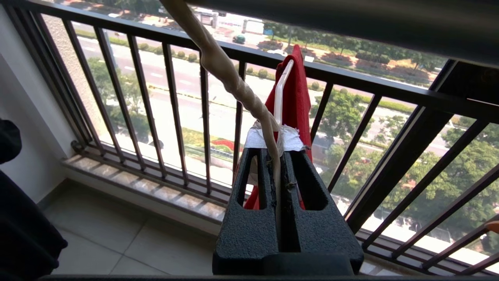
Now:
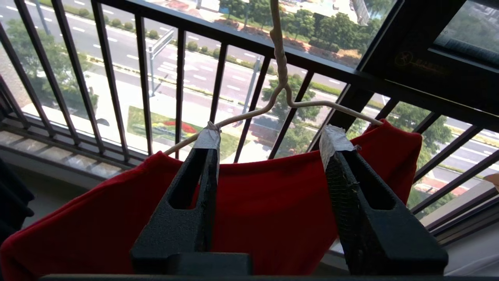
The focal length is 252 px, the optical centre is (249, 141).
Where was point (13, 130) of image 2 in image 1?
[92, 157]
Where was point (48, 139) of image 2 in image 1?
[119, 165]
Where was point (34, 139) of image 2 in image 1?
[108, 165]
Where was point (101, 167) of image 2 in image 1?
[163, 191]
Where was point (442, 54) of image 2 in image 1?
out of view
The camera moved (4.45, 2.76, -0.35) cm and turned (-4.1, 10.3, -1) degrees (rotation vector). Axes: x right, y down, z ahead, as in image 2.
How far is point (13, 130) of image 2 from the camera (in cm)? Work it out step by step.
Same point in image 1: (92, 157)
Lens distortion: small
Corrected for the turn = (92, 157) rotated by (4.1, -10.3, 1) degrees = (21, 136)
Disparity in x = 21 − 13 = 8 px, too small to triangulate
Depth by eye ≈ 124.4 cm
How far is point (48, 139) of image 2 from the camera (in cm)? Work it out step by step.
Same point in image 1: (119, 165)
Lens distortion: small
Corrected for the turn = (119, 165) rotated by (4.1, -10.3, 1) degrees = (55, 146)
Disparity in x = 55 − 48 = 7 px, too small to triangulate
Depth by eye ≈ 122.6 cm
